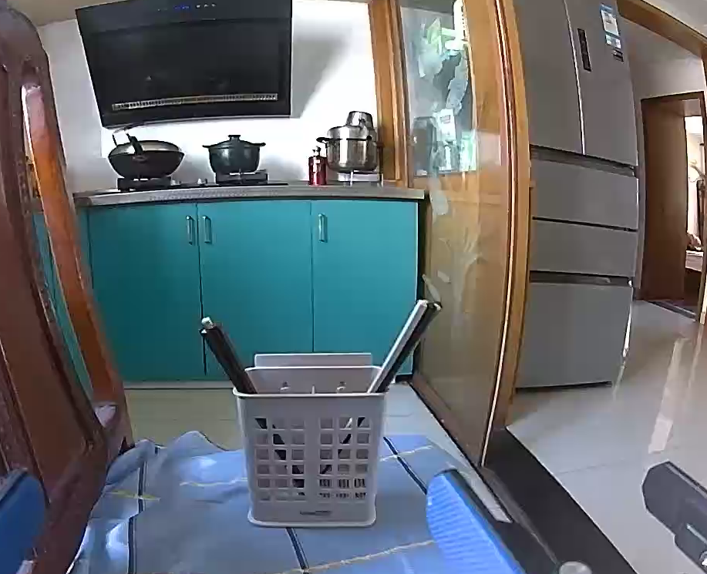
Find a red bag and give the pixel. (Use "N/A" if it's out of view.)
N/A
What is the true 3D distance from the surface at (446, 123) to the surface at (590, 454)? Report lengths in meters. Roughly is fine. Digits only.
1.2
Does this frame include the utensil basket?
yep
